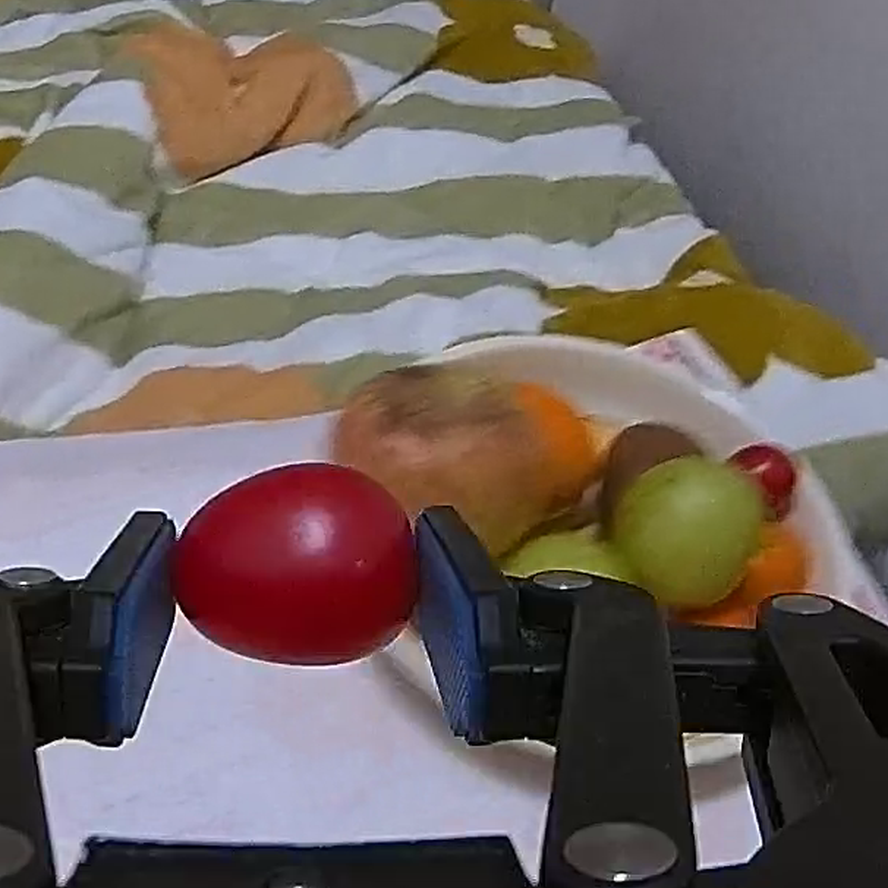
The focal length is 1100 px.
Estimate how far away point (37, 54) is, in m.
1.02
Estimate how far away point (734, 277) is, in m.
0.79
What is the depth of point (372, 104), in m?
1.02
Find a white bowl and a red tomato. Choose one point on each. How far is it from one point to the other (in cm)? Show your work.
White bowl: at (614, 383), depth ≈ 45.6 cm
Red tomato: at (289, 567), depth ≈ 13.6 cm
Difference across the image ≈ 13.5 cm
Depth difference = 45.6 - 13.6 = 32.0 cm
Total distance = sqrt(difference across the image^2 + depth difference^2) = sqrt(13.5^2 + 32.0^2) = 34.7 cm
